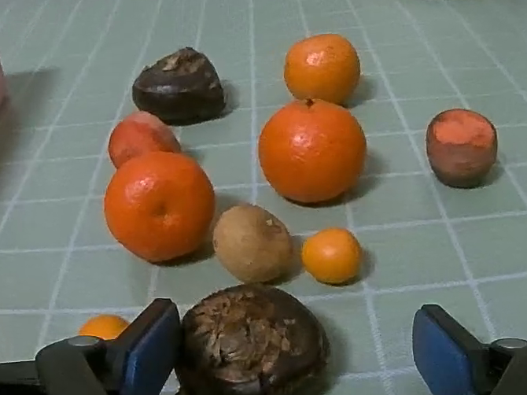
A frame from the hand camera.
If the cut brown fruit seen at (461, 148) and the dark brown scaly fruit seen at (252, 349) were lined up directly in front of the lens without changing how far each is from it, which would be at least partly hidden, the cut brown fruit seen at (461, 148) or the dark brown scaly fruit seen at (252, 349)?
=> the cut brown fruit
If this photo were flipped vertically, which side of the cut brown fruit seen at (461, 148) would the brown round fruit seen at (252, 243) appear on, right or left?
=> left
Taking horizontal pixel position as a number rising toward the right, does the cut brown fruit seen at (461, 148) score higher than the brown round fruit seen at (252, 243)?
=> yes
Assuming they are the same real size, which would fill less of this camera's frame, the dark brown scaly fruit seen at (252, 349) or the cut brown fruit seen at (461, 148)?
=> the cut brown fruit
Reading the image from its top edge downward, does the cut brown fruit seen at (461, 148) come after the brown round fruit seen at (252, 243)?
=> no
